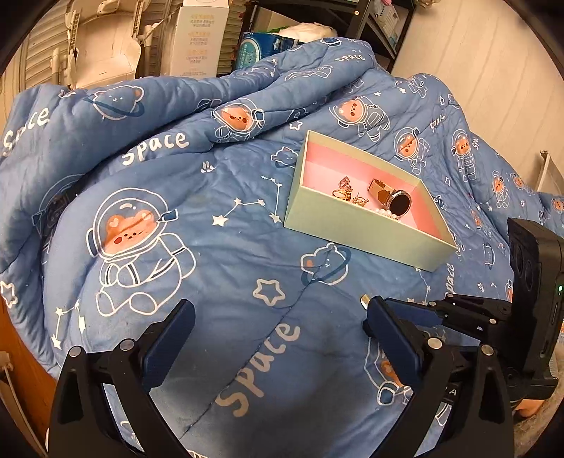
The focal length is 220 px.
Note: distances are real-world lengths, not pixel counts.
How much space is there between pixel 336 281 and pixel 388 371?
8.9cm

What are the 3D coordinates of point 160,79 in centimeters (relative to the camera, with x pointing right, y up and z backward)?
(-13.1, 17.2, -16.1)

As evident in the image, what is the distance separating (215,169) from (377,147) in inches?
11.66

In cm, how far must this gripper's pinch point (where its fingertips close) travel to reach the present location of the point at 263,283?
2.5

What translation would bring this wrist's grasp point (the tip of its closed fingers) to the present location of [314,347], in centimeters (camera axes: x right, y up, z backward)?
(2.3, -4.0, -0.1)

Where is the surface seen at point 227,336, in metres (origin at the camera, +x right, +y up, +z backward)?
(-0.033, -0.060, -0.119)

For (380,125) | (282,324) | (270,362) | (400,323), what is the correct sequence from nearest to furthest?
(400,323), (270,362), (282,324), (380,125)

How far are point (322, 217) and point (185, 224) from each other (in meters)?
0.115

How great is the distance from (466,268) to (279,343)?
31.7cm

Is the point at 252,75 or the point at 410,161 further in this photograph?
the point at 410,161

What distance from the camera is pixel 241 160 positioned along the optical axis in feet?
0.806

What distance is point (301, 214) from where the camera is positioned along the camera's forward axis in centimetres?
18.7

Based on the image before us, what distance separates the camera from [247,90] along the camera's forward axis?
0.274 meters

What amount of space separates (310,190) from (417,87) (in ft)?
1.258

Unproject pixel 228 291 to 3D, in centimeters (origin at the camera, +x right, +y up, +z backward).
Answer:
(-3.5, -3.6, -13.8)

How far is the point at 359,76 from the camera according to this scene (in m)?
0.326

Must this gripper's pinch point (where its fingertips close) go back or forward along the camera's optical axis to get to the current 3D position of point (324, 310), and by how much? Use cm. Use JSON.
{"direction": "forward", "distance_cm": 2.4}

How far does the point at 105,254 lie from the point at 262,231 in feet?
0.431

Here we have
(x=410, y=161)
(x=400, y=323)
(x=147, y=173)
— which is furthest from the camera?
(x=410, y=161)

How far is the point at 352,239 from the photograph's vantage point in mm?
199

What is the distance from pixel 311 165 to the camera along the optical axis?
0.294m

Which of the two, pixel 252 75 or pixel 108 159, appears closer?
pixel 108 159

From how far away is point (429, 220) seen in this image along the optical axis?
0.248 meters

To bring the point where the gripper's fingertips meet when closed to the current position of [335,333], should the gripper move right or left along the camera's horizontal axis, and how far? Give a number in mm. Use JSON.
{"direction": "right", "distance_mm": 39}

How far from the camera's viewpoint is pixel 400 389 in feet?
0.381

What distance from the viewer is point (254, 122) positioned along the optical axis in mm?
261
